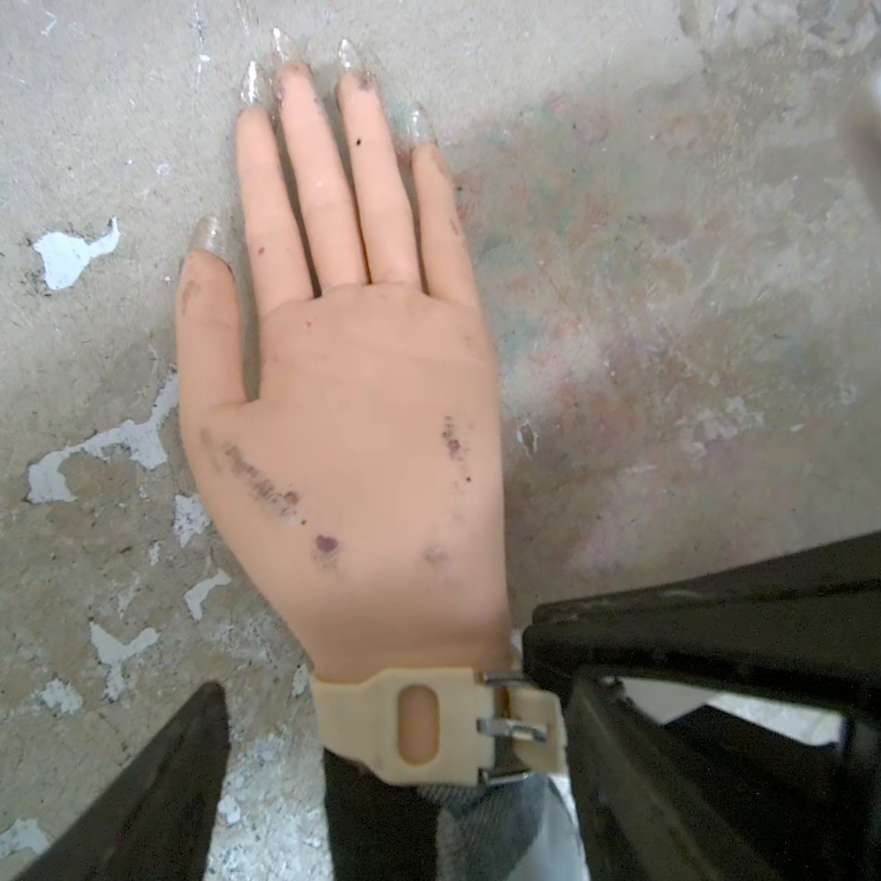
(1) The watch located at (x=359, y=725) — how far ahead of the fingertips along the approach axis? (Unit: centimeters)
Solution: 0.6 centimeters
